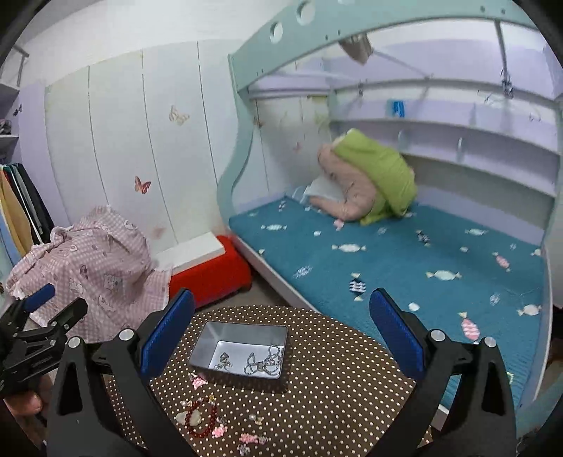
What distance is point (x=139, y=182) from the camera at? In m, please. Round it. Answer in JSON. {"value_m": 1.2}
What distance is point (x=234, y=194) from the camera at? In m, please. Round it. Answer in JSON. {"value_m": 1.6}
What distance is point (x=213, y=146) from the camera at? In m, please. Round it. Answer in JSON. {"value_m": 1.4}
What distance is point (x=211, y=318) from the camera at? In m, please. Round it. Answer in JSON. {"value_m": 0.4}
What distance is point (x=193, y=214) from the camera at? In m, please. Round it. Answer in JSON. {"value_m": 1.5}
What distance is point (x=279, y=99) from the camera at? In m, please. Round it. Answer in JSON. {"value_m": 1.5}
